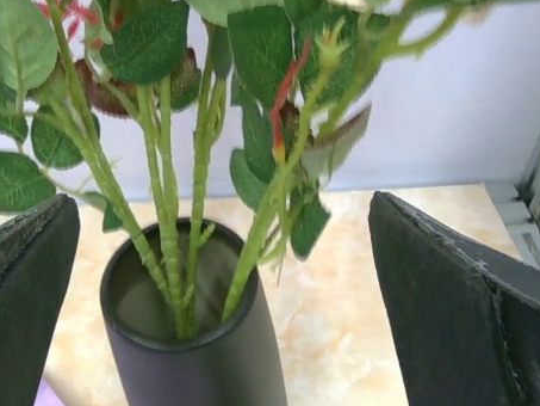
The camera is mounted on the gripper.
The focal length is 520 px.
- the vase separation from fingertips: 11.0 centimetres
